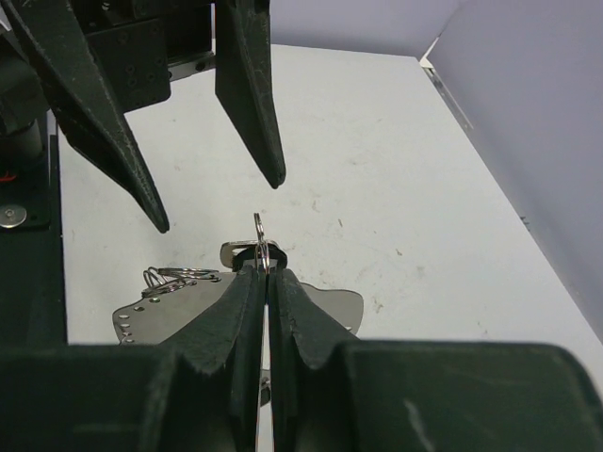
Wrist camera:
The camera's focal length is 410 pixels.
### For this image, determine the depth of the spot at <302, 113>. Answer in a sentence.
The spot at <302, 113> lies at roughly 677 millimeters from the camera.

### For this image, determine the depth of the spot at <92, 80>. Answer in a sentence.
The spot at <92, 80> lies at roughly 147 millimeters from the camera.

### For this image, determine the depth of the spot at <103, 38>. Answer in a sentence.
The spot at <103, 38> lies at roughly 169 millimeters from the camera.

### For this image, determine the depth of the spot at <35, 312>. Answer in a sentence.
The spot at <35, 312> lies at roughly 370 millimeters from the camera.

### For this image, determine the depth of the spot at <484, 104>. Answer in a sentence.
The spot at <484, 104> lies at roughly 828 millimeters from the camera.

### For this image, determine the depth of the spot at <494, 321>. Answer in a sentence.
The spot at <494, 321> lies at roughly 579 millimeters from the camera.

